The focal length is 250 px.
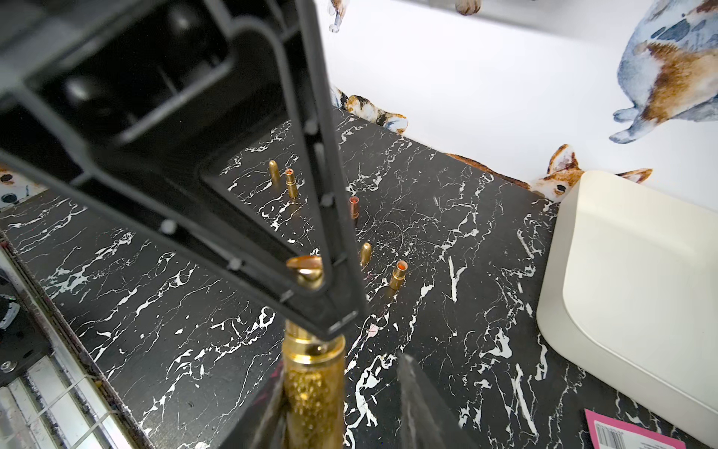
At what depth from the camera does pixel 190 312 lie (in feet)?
1.23

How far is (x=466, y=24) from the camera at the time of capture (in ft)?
1.54

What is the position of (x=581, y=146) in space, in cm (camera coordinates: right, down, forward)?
(44.3, -14.3, 47.7)

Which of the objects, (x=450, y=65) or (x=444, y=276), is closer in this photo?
(x=444, y=276)

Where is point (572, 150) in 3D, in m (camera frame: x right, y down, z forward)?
(0.437, -0.138, 0.488)

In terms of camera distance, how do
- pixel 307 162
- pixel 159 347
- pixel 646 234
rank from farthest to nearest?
pixel 646 234 → pixel 159 347 → pixel 307 162

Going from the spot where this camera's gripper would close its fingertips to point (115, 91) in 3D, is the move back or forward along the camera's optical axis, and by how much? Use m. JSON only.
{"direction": "back", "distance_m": 0.053}

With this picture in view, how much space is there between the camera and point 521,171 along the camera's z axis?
562 millimetres

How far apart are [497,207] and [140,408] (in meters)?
0.65

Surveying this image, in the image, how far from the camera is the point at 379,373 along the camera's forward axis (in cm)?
33.7

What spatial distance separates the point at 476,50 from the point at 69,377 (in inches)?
31.61

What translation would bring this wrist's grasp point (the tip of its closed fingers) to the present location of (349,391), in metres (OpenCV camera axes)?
(0.000, 0.148, 0.229)

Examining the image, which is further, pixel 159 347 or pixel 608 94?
pixel 608 94

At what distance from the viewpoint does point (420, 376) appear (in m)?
0.09

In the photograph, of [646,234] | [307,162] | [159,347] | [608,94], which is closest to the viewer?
[307,162]

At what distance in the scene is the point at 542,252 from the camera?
45.6 cm

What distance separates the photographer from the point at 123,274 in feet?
1.33

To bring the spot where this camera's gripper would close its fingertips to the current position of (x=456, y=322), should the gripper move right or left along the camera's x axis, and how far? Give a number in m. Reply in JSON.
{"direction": "right", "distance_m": 0.163}

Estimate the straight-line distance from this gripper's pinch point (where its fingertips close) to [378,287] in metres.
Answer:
0.32

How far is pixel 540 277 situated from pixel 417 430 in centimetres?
46.8

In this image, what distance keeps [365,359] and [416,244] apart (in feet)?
0.68

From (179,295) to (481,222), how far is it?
1.781 ft

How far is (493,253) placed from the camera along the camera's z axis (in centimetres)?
45.2

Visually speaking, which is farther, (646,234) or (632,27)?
(646,234)

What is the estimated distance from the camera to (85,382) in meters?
0.32

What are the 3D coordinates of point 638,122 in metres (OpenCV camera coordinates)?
(0.483, -0.163, 0.417)

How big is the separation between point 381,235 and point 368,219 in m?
0.04
